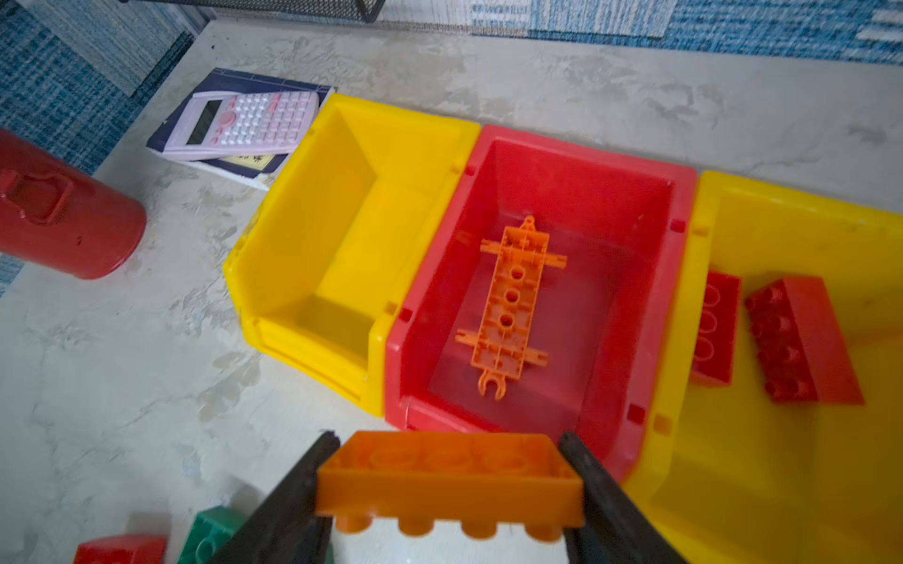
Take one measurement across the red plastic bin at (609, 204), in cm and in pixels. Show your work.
Physical size ≈ 11.9 cm
Edge pixels: (418, 273), (664, 326)
Size in the image = √((664 - 418)² + (326 - 273)²) = 252 px
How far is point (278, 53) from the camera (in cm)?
40.0
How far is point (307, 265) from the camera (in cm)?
25.2
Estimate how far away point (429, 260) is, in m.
0.173
